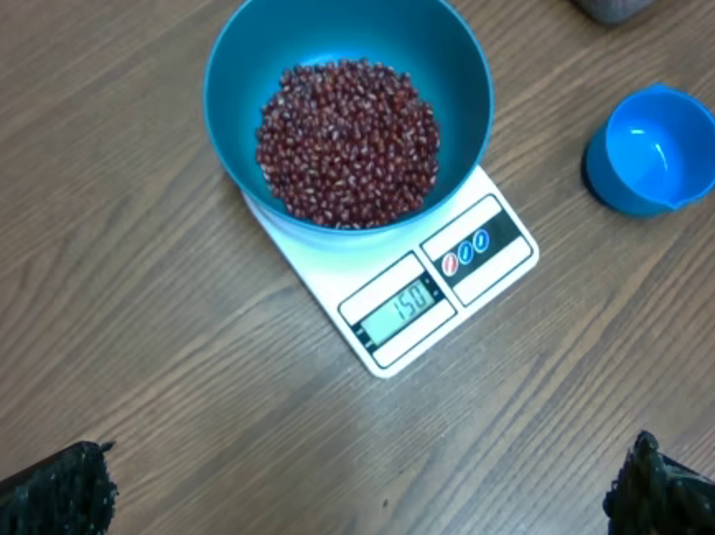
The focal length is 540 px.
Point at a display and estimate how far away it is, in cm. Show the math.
Location: (401, 308)
Opposite edges: (367, 335), (428, 289)
Span in the image = sqrt((428 - 367)**2 + (335 - 289)**2) = 76 px
Actual span ~ 5.3 cm
Distance = focal length * actual span / span in the image = 540 * 5.3 / 76 = 37.7 cm
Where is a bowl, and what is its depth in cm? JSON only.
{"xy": [394, 27], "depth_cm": 35.3}
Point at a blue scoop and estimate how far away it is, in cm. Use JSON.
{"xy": [661, 150], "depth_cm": 41.5}
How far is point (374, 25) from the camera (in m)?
0.357
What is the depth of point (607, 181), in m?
0.386
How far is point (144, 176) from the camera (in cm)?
39.6
